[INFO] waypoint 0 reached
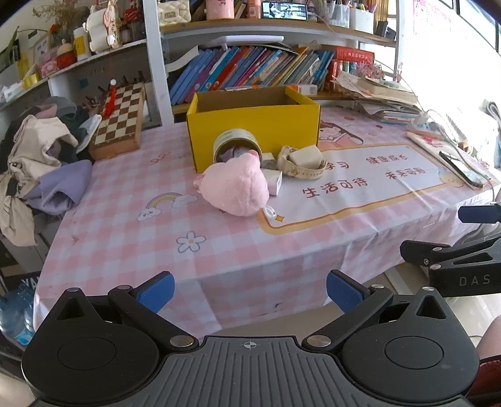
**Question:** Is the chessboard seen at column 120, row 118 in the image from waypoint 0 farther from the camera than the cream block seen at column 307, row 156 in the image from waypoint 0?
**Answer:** Yes.

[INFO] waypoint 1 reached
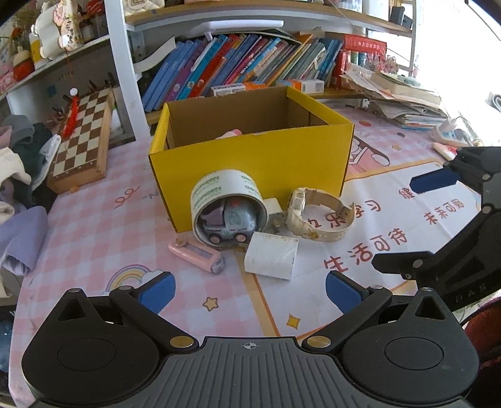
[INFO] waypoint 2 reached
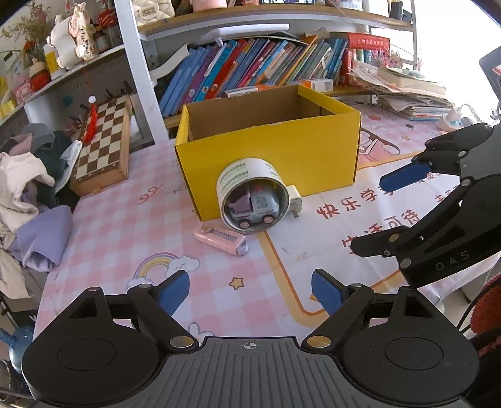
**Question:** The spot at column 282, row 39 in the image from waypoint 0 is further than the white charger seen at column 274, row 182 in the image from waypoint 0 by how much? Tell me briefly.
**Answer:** Roughly 236 millimeters.

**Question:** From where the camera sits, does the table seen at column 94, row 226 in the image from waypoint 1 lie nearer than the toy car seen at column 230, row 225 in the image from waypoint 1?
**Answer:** No.

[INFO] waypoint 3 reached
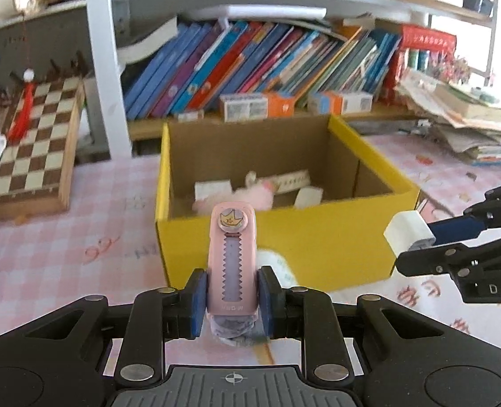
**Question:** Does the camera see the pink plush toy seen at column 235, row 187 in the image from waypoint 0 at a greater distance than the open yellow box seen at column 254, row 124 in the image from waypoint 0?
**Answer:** No.

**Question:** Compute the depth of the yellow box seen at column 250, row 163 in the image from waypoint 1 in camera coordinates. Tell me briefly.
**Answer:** Approximately 254 millimeters.

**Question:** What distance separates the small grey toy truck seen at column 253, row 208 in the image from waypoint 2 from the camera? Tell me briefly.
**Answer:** 271 millimeters from the camera.

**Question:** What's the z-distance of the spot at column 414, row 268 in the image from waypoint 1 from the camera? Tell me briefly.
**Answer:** I'd estimate 118 millimeters.

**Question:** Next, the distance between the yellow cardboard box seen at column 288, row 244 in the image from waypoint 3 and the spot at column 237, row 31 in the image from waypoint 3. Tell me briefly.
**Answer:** Somewhere around 495 millimeters.

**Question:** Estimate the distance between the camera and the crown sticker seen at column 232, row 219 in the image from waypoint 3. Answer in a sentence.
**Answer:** The crown sticker seen at column 232, row 219 in the image from waypoint 3 sits about 161 millimeters away.

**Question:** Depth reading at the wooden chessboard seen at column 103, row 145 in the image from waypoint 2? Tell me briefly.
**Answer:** Its depth is about 451 millimeters.

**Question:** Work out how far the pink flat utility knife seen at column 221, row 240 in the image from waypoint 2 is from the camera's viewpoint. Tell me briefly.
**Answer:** Roughly 273 millimeters.

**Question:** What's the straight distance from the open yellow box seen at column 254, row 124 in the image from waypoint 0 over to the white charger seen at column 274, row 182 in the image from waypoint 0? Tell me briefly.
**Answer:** I get 113 millimeters.

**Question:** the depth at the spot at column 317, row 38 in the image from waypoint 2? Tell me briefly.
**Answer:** Looks like 569 millimeters.

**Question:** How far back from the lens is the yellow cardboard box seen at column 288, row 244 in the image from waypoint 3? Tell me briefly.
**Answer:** It's about 283 millimeters away.

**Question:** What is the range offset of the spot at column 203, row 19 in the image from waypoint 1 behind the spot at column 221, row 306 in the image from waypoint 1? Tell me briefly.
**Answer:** 318 millimeters.

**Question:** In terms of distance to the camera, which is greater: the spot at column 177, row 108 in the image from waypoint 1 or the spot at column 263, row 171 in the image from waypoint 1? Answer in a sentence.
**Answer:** I think the spot at column 177, row 108 in the image from waypoint 1.

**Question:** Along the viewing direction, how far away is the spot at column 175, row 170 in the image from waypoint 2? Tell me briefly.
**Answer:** The depth is 449 millimeters.

